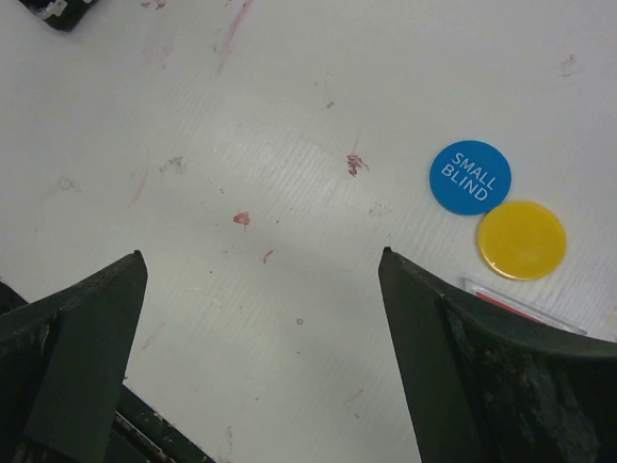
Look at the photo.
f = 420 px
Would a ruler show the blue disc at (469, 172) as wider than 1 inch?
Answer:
yes
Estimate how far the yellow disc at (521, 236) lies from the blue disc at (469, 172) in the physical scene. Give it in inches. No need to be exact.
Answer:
about 2 inches
